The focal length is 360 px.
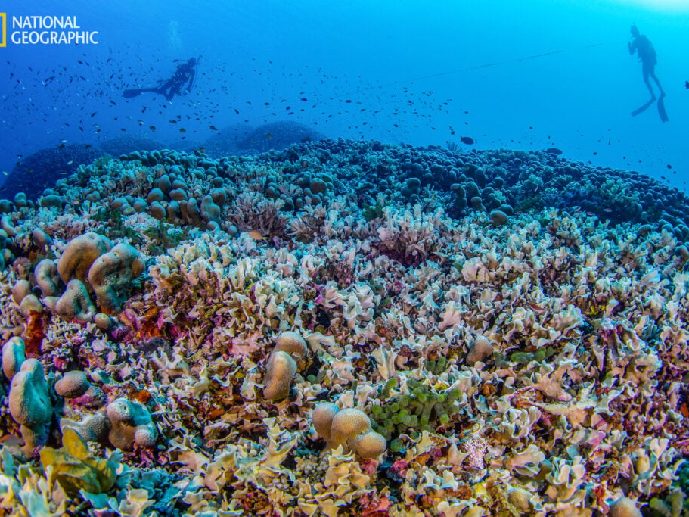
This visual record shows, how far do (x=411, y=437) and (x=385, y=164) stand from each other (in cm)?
960

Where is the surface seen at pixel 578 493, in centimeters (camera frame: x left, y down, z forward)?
(-140, 140, 212)

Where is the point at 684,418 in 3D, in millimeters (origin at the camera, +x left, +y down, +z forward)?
(-2679, 1261, 2774)

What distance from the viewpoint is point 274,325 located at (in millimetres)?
3300

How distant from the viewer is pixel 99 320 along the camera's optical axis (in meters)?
3.50

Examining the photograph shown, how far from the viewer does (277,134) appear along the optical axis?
94.1ft

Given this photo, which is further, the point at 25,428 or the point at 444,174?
the point at 444,174

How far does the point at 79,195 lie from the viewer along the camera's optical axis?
7941 mm

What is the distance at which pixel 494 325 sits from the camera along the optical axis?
338 cm

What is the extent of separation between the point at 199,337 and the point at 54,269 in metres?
1.91

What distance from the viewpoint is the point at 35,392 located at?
2.51m

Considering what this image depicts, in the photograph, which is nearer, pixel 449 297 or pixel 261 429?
pixel 261 429

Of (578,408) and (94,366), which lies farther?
(94,366)

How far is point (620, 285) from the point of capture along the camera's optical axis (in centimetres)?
368

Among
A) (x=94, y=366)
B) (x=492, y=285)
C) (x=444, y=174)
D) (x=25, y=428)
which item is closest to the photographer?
(x=25, y=428)

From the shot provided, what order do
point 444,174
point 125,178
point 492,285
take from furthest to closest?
point 444,174 → point 125,178 → point 492,285

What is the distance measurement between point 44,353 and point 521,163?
15246 millimetres

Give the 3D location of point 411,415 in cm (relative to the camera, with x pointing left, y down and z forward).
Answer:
(-46, 108, 250)

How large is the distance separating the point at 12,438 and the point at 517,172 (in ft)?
44.6

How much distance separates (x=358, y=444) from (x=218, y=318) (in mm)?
1877

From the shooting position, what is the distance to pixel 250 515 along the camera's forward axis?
2.19 meters

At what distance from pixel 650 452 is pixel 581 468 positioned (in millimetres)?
751

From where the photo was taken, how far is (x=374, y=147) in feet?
46.2
